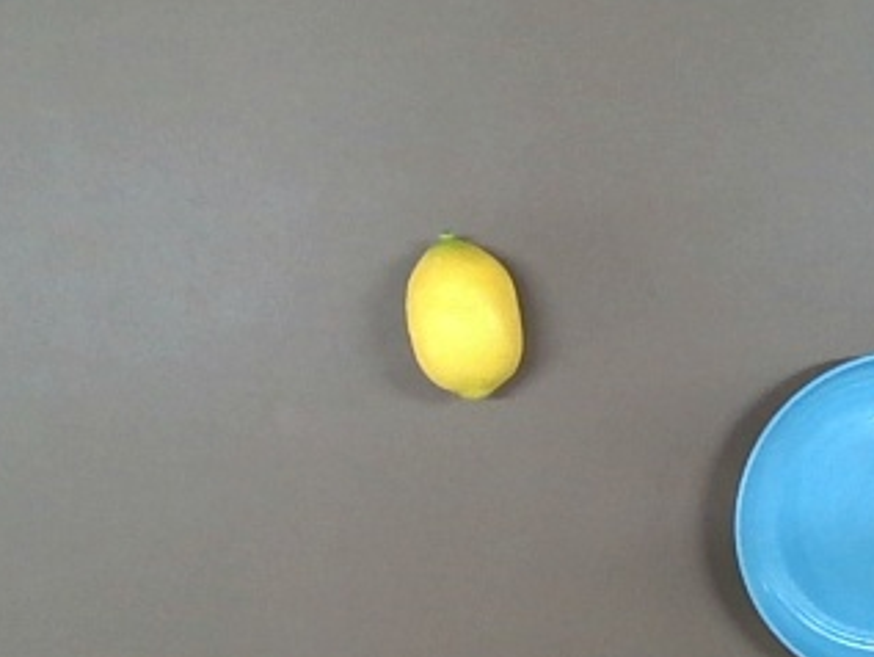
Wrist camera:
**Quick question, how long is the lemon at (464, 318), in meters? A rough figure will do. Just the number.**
0.09

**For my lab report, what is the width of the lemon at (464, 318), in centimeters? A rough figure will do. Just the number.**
6

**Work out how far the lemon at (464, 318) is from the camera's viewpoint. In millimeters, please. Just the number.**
570

